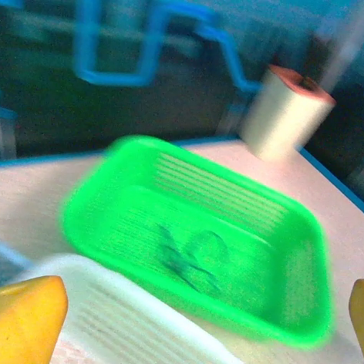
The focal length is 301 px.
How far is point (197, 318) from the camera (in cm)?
42.3
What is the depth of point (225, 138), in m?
0.84
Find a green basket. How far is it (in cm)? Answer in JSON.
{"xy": [279, 224], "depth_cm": 55.3}
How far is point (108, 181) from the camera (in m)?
0.45
